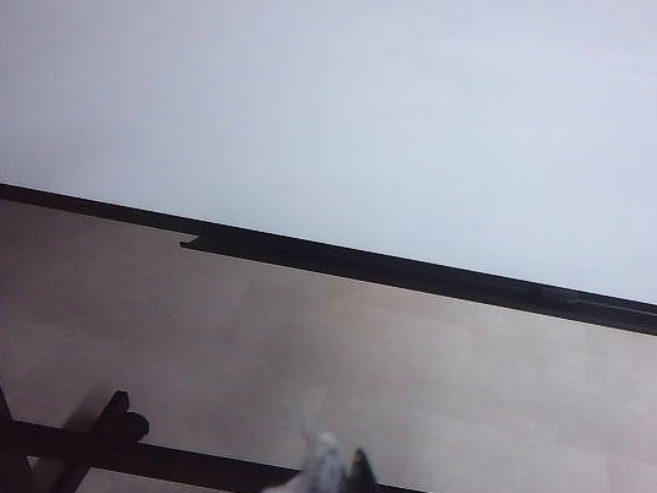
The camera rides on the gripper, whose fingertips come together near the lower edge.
Question: Along the approach direction, how far must the gripper still advance to reach the whiteboard at 557,118? Answer in centimeters. Answer in JSON.
Answer: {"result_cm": 34}

Question: How much do the fingers need to go left or right to get in line with the whiteboard at 557,118? Answer in centimeters. Answer in JSON. Use signs: + is right.
Answer: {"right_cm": 12}

